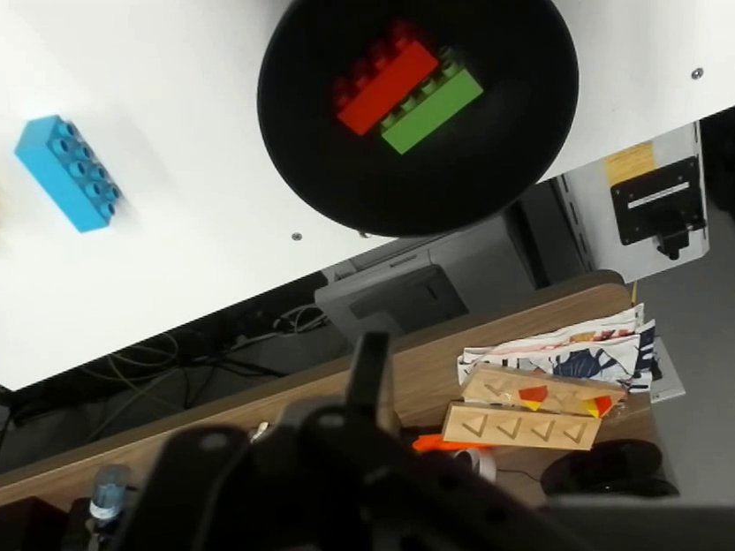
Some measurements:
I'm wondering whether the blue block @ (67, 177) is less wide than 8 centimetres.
Yes

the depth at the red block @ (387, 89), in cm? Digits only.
36.4

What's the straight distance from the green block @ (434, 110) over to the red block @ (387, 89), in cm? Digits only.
3.1

